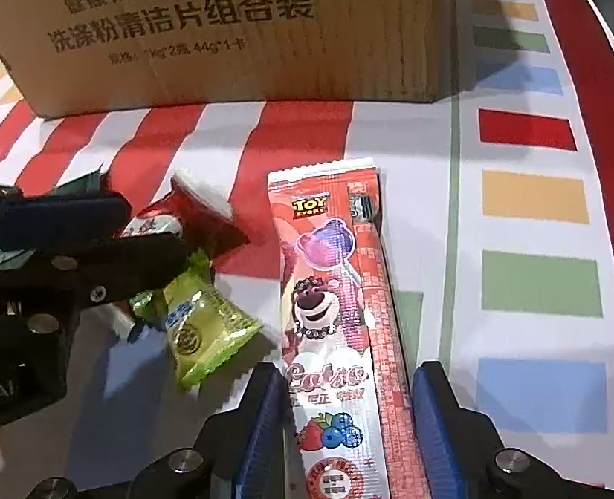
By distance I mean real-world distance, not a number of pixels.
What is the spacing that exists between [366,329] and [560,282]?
0.211 feet

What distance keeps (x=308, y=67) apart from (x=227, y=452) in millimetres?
149

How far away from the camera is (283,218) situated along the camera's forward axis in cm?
15.3

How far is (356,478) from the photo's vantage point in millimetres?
106

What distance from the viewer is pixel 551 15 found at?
21.1cm

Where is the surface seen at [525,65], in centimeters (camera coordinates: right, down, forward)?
(10.3, -8.9, 18.9)

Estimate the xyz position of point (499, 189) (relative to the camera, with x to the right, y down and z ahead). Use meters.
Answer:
(0.068, -0.022, 0.153)

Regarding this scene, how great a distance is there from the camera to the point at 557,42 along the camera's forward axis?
19.6 centimetres

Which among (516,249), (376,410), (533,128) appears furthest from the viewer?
(533,128)

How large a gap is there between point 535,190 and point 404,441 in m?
0.10

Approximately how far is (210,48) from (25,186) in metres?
0.12

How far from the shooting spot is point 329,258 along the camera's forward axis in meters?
0.14

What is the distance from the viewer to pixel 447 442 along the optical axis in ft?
0.27

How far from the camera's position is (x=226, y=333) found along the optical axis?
0.13 meters

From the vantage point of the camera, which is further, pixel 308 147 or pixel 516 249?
pixel 308 147

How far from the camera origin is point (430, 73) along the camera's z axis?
0.552 ft

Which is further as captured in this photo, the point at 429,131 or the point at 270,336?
the point at 429,131

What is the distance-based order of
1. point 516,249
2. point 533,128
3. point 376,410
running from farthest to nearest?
point 533,128, point 516,249, point 376,410

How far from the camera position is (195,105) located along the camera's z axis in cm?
21.1

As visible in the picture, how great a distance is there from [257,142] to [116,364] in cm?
10.4

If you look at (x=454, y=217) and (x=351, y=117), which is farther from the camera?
(x=351, y=117)

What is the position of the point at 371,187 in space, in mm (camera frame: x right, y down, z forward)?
(22, -21, 156)
